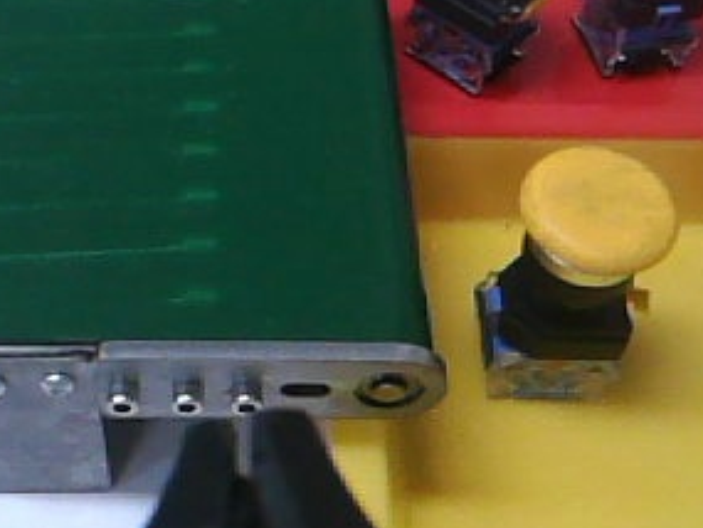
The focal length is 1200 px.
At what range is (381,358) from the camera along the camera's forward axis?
278 millimetres

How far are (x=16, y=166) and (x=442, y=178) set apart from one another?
140mm

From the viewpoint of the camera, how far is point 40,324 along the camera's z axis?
0.275m

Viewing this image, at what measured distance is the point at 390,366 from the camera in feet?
0.917

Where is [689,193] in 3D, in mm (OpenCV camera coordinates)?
(106, -23, 391)

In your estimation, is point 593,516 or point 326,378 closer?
point 326,378

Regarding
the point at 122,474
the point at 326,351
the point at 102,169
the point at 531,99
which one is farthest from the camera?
the point at 531,99

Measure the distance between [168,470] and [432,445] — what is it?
7.4 cm

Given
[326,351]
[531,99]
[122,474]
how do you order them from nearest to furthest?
1. [326,351]
2. [122,474]
3. [531,99]

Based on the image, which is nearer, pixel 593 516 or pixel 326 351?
pixel 326 351

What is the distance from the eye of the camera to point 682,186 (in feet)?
1.274

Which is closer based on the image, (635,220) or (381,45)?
(635,220)

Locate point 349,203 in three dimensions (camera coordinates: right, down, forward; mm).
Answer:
(-1, -15, 302)

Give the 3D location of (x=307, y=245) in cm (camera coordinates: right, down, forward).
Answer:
(-1.1, -0.5, 29.4)

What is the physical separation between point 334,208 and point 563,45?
172mm

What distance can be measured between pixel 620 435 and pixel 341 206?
110mm

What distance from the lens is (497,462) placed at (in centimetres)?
34.2

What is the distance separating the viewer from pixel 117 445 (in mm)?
337

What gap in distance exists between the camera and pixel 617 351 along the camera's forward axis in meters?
0.332

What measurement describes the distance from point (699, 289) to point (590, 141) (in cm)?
5.6

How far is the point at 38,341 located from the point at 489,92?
20.6cm

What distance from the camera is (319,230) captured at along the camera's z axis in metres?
0.297

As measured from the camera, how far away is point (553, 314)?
322 mm
